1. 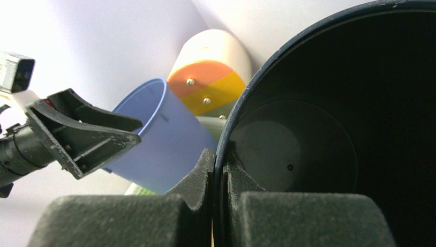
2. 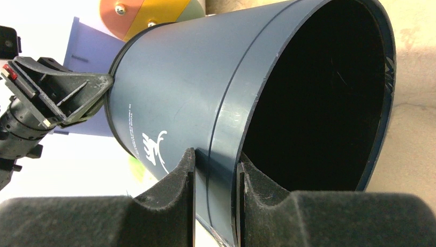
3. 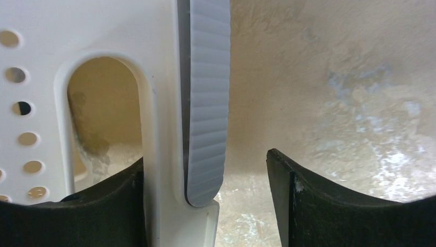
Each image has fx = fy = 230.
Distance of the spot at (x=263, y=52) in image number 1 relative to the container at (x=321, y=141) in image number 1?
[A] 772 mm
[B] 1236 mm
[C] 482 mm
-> [C]
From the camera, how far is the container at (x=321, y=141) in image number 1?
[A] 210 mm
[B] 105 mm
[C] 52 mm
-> [A]
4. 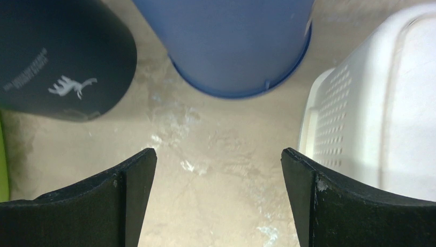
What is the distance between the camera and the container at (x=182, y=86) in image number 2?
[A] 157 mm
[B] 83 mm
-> [A]
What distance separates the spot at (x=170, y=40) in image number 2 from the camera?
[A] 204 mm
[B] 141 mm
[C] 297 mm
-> [A]
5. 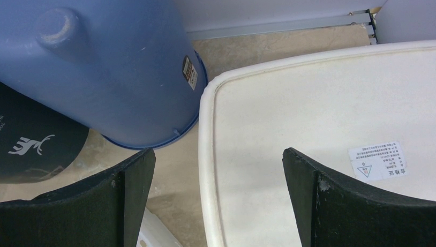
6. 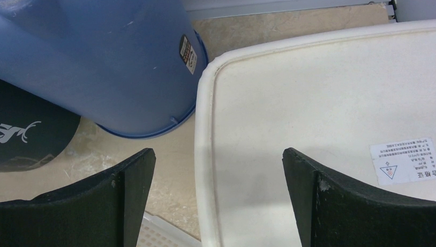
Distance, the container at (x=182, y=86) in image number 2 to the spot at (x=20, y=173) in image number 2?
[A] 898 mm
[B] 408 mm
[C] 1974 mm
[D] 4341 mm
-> [A]
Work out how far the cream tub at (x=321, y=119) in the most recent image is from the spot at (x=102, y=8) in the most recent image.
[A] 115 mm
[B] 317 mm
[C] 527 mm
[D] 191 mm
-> [D]
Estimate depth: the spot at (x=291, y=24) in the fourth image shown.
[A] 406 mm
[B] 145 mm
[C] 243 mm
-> [C]
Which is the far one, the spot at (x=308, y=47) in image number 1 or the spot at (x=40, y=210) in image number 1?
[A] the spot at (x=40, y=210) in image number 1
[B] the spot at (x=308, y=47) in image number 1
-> [A]
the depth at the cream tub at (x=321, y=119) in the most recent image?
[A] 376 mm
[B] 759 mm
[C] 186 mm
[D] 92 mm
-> [C]
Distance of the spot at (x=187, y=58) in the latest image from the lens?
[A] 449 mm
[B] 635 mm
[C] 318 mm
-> [C]
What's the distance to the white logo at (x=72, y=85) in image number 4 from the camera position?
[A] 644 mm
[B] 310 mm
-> [B]
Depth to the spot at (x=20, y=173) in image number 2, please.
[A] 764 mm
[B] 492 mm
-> [A]
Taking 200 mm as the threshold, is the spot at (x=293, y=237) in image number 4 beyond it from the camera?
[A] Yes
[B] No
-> [A]
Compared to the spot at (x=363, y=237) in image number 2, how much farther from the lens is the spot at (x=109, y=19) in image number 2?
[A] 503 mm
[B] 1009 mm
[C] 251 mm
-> [A]
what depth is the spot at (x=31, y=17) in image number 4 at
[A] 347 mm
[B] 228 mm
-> [B]
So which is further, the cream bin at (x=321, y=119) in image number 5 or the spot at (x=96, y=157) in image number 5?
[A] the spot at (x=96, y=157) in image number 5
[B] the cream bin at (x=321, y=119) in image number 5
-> [A]
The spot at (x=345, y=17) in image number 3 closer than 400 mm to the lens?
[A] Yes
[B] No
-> [A]
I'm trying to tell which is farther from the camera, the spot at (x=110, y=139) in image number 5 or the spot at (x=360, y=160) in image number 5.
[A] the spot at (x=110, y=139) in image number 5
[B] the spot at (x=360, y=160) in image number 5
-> [A]
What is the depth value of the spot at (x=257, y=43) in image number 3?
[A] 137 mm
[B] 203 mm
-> [B]
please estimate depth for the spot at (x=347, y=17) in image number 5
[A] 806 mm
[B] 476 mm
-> [B]
